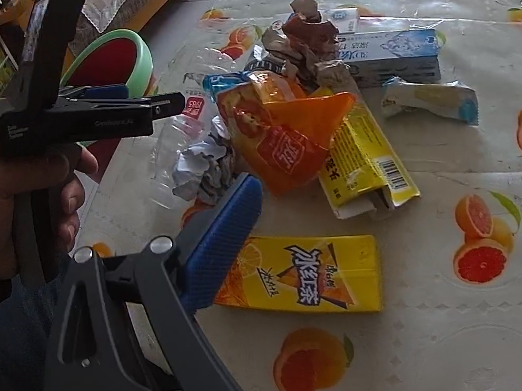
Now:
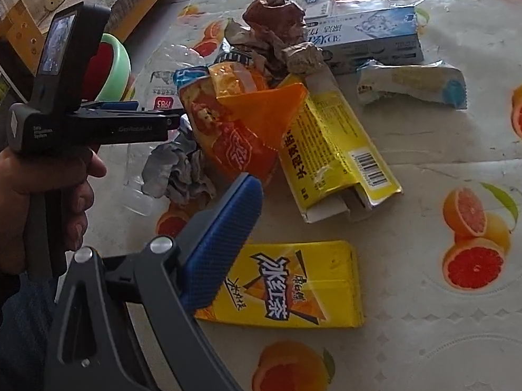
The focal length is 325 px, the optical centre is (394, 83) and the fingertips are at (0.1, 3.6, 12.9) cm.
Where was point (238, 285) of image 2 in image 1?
[271, 274]
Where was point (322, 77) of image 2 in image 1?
[349, 90]
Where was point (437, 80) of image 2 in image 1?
[454, 98]
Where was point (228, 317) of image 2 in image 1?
[260, 303]
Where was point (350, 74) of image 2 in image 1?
[373, 88]
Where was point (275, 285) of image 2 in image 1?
[307, 274]
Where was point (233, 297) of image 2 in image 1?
[265, 285]
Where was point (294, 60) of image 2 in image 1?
[324, 74]
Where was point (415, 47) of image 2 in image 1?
[435, 67]
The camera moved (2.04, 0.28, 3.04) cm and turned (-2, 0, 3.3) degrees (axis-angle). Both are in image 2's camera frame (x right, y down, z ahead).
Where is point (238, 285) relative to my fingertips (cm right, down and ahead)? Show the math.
In image 1: (271, 274)
Lens distortion: too large to triangulate
Depth: about 15.2 cm
Right of the camera: about -9.5 cm
Down from the camera: about 12.3 cm
Offset = (right, down, depth) - fingertips = (-9.5, 12.3, 15.2) - (0.1, 3.6, 12.9) = (-9.6, 8.7, 2.3) cm
Between the fingers? no
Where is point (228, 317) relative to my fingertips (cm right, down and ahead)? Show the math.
In image 1: (260, 303)
Lens distortion: too large to triangulate
Depth: about 13.7 cm
Right of the camera: about -10.0 cm
Down from the camera: about 14.1 cm
Offset = (right, down, depth) - fingertips = (-10.0, 14.1, 13.7) - (0.1, 3.6, 12.9) = (-10.1, 10.5, 0.8) cm
Between the fingers? no
